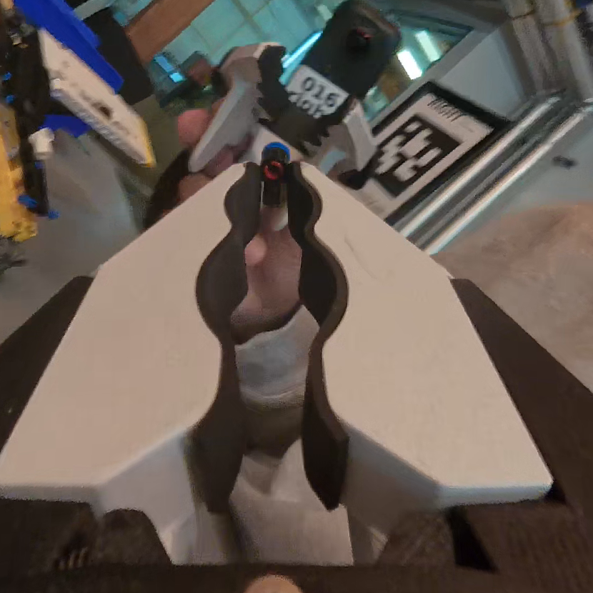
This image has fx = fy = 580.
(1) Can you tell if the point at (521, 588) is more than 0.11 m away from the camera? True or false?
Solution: False.
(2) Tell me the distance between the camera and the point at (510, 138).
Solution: 3.297 m.
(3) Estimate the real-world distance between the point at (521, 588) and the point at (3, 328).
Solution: 0.274 m.
